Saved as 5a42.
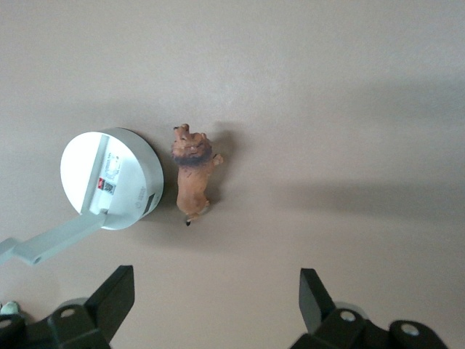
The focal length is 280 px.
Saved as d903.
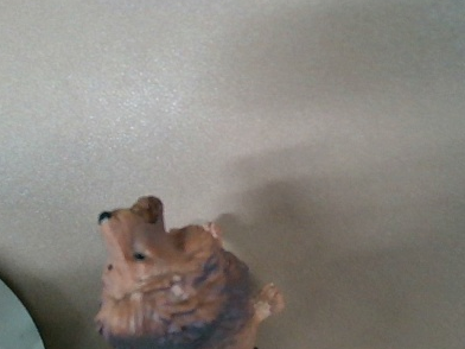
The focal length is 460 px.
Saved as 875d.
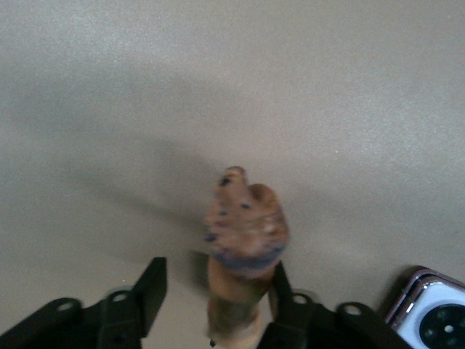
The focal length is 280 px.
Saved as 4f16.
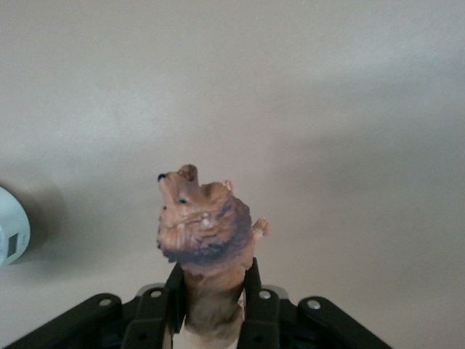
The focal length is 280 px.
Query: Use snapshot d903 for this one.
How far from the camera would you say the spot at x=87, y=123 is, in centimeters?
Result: Approx. 17.5 cm
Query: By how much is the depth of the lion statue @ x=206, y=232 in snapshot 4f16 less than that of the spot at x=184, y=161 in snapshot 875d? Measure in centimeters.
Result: 6.3 cm
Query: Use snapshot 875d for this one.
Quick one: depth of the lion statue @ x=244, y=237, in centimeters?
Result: Approx. 8.9 cm
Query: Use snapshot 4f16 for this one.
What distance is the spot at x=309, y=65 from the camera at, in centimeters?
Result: Approx. 29.0 cm
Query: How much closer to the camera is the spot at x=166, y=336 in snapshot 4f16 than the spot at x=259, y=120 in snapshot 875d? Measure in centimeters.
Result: 6.4 cm
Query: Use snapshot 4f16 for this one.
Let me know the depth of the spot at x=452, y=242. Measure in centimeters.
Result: Approx. 33.0 cm
